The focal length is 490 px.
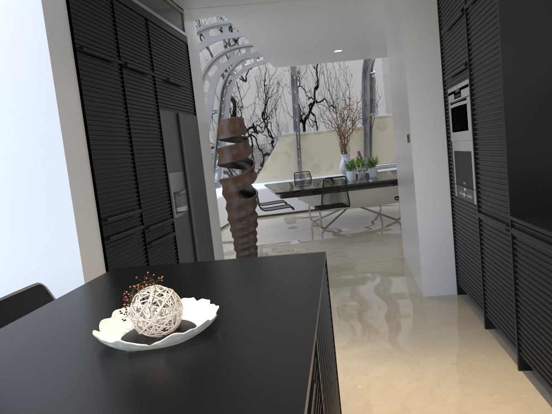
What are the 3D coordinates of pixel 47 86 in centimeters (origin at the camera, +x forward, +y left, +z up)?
(273, 128, 68)

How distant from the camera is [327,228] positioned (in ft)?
26.8

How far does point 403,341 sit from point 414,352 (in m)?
0.19

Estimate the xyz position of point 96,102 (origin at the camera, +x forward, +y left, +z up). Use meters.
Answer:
(3.16, 1.17, 0.68)

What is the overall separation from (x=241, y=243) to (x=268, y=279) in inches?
174

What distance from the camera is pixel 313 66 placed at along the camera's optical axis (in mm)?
10116

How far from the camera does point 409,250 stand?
485 cm

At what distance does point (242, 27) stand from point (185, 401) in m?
5.71

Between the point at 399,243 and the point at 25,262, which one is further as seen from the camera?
the point at 399,243

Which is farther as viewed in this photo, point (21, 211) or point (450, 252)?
point (450, 252)

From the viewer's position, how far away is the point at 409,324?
351cm

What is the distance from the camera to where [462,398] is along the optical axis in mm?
2441

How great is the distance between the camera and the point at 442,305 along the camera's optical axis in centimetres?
383

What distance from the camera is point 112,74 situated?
341 cm

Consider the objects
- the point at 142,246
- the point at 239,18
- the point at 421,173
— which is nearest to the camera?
the point at 142,246

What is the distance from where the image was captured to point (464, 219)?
3634mm

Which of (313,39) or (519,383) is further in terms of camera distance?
(313,39)

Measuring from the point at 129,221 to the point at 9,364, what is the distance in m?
2.30

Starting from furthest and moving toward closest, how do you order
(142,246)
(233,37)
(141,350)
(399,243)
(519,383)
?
(233,37) → (399,243) → (142,246) → (519,383) → (141,350)

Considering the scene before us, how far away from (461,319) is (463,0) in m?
2.15

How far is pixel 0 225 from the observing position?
2884mm

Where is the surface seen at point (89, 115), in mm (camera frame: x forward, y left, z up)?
(3071, 1171, 573)

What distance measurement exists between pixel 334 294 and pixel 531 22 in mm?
2724
